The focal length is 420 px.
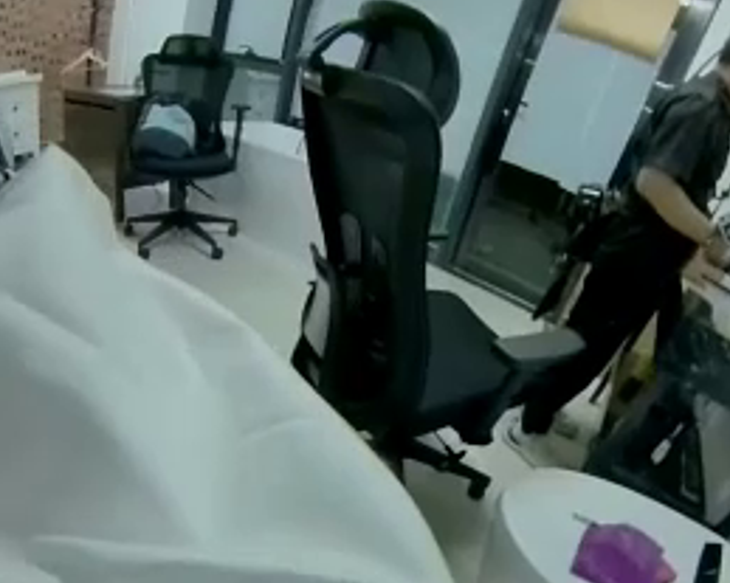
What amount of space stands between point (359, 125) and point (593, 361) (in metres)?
1.007

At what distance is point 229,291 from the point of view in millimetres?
2163

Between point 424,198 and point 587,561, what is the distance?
25.64 inches

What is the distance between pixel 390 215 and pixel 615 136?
2114mm

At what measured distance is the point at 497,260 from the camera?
2.808 m

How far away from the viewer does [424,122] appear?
1.678 ft

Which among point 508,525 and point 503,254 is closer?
point 508,525

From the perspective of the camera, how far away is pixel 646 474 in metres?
0.942

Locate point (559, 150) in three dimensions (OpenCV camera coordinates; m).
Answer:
(1.063, -0.862, 2.349)

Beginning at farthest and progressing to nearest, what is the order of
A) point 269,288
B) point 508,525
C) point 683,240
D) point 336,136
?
point 269,288 → point 683,240 → point 336,136 → point 508,525

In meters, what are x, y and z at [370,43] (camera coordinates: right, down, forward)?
(-0.005, -0.381, 0.662)

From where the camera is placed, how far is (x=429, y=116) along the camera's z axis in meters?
0.509

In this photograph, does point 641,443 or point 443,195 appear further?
point 443,195

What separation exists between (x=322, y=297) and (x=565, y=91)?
2.140 m

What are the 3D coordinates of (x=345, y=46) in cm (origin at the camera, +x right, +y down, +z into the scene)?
(-19.0, -169.0, 299.2)

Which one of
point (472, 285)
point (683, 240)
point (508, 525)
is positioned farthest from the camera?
point (472, 285)

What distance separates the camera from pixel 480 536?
3.548 ft

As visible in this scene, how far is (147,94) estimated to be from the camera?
8.002 ft

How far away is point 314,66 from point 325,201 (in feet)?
1.169

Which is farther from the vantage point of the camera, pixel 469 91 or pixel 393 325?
pixel 469 91

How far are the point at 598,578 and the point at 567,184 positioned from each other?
7.509 feet

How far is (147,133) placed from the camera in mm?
2262

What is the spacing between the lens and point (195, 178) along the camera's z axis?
2334mm
